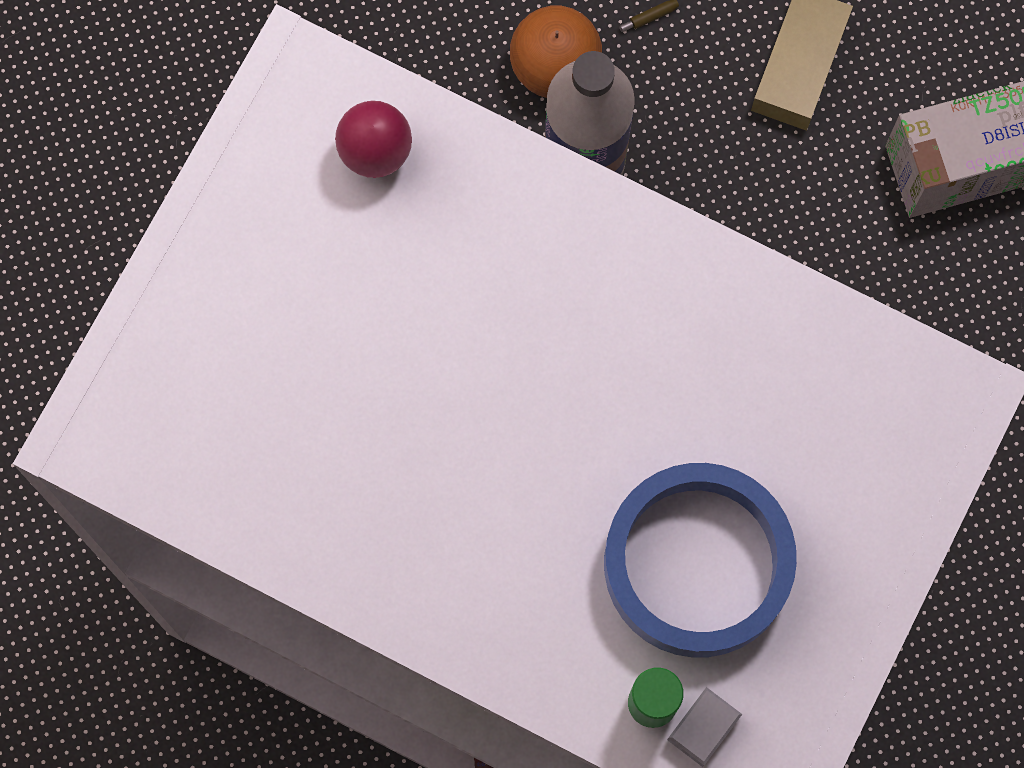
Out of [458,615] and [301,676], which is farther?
[301,676]

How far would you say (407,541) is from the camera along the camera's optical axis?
4.289 ft

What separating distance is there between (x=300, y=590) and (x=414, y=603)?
5.8cm

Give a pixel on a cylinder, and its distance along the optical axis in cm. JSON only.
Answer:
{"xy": [655, 697], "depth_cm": 124.6}

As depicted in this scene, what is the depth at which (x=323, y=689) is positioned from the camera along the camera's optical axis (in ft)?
6.267

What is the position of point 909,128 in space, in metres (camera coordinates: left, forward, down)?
(-0.301, 1.950, -0.194)

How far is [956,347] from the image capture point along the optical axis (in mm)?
1332

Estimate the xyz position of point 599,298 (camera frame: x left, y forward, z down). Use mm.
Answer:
(-45, 1337, -44)

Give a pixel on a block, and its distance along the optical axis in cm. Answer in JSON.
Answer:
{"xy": [801, 60], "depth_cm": 201.1}

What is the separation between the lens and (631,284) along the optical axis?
1339mm

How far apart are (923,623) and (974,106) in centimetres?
39.4

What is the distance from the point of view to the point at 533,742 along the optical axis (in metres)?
1.593

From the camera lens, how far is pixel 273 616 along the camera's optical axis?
161.0cm

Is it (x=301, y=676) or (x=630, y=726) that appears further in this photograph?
(x=301, y=676)

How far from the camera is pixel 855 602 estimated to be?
130.1 centimetres

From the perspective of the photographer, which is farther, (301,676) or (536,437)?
(301,676)

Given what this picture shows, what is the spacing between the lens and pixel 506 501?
1.312m

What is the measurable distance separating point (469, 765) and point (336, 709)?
0.351 feet

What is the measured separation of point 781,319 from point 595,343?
0.320 feet
